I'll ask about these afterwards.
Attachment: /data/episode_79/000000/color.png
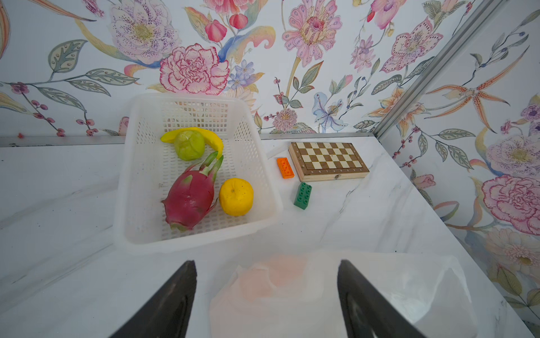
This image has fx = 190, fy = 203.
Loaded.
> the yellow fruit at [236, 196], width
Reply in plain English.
I'd estimate 69 mm.
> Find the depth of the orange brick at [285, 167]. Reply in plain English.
546 mm or so.
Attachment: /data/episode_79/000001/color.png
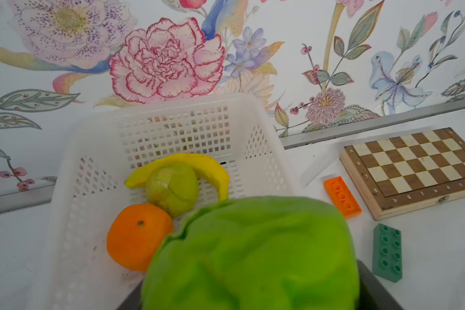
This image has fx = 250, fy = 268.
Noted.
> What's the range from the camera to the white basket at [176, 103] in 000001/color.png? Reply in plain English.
It's about 387 mm away.
